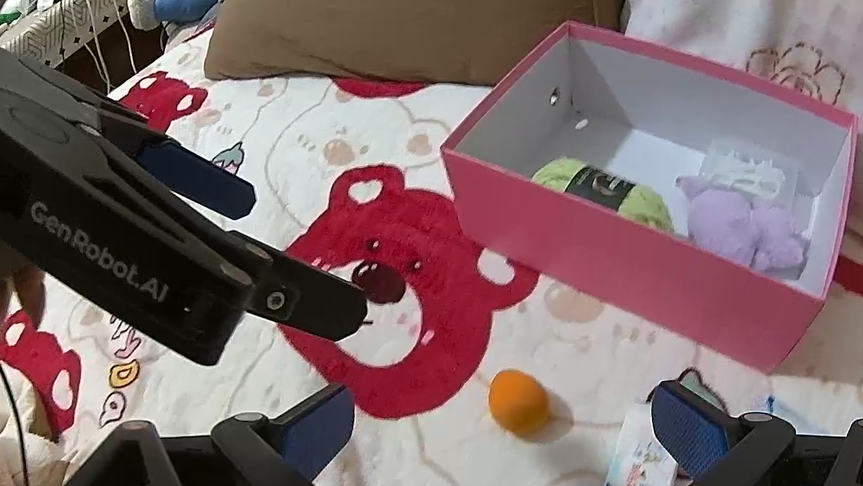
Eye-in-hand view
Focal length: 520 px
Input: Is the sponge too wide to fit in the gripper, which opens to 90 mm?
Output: nope
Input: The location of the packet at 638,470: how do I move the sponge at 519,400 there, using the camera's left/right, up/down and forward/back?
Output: 79 mm to the right, then 46 mm down, then 19 mm back
